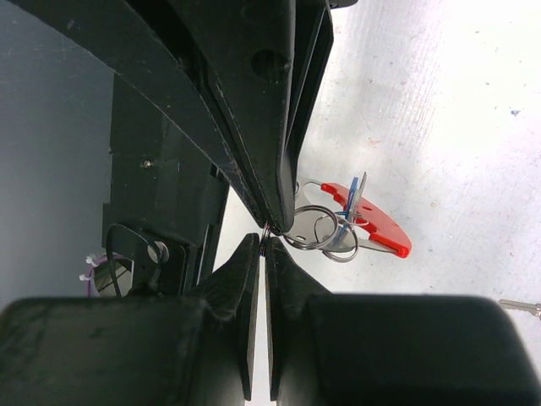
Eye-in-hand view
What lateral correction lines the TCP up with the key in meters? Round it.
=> right: 0.24
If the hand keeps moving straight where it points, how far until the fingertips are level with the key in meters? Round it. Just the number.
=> 0.03
